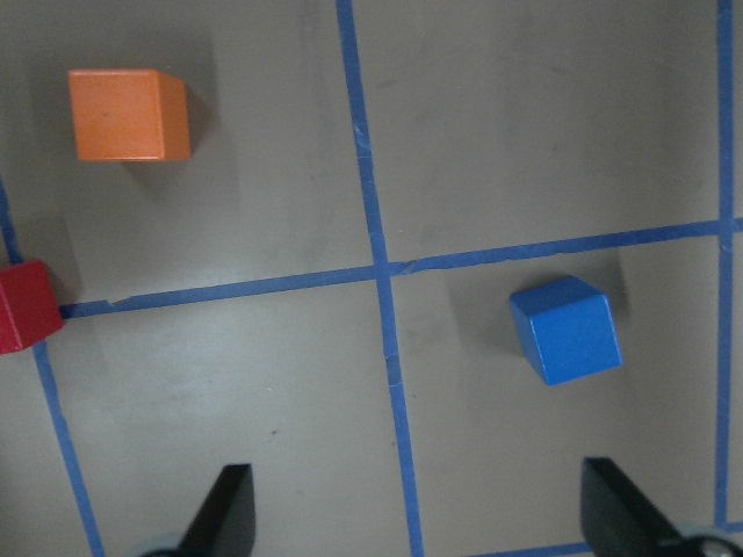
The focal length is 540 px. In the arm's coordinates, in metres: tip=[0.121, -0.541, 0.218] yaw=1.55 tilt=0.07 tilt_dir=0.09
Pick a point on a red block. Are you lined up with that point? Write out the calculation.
Red block: pixel (29, 312)
Where the gripper would land: (389, 310)
Gap right in the image ≈ -0.230 m
Gap up in the image ≈ 0.009 m
Image right, in the arm's axes = (cos(yaw), sin(yaw)) = (cos(1.55), sin(1.55)) = (0.021, 1.000)
Image up, in the arm's axes = (-sin(yaw), cos(yaw)) = (-1.000, 0.021)
Move = gap right × image right + gap up × image up = -0.230 × (0.021, 1.000) + 0.009 × (-1.000, 0.021) = (-0.014, -0.230) m
Target = tip + move = (0.121, -0.541) + (-0.014, -0.230) = (0.107, -0.771) m
Distance to move = √((-0.014)² + (-0.230)²) = 0.230 m
Lined up (within 0.02 m)? 0.230 ≥ 0.02, so no
